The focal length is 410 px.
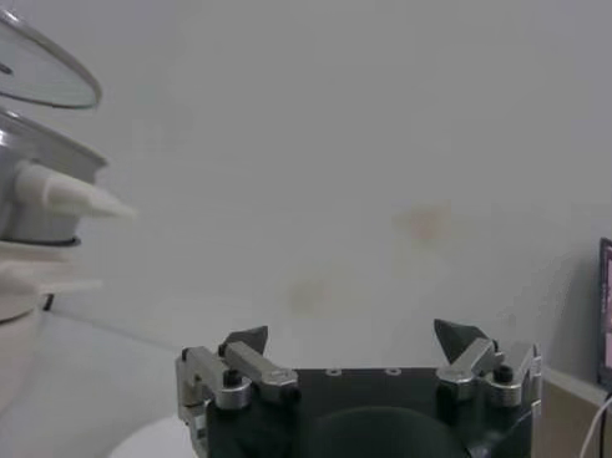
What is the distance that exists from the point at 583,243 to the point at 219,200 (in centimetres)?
68.3

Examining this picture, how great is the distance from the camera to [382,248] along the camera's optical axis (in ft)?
2.349

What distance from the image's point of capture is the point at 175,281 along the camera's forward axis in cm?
67.8

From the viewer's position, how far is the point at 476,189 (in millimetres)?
736

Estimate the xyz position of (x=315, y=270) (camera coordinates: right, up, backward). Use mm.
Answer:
(18, -72, -704)

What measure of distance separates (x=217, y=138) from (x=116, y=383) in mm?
409

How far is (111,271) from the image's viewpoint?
0.668m

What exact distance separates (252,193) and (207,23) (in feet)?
0.999

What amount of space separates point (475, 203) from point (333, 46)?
38.0cm

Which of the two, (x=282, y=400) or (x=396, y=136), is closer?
(x=282, y=400)

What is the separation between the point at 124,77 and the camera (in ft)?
2.295

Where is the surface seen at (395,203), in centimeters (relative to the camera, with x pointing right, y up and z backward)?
(16.0, 4.5, -72.2)

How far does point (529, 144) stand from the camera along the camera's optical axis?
2.457 feet

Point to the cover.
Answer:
(6,56)

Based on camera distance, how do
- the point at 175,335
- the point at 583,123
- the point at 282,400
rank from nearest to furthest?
the point at 282,400 < the point at 175,335 < the point at 583,123

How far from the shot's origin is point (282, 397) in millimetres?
153

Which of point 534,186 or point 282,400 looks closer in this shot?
point 282,400

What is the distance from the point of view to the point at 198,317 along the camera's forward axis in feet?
2.223
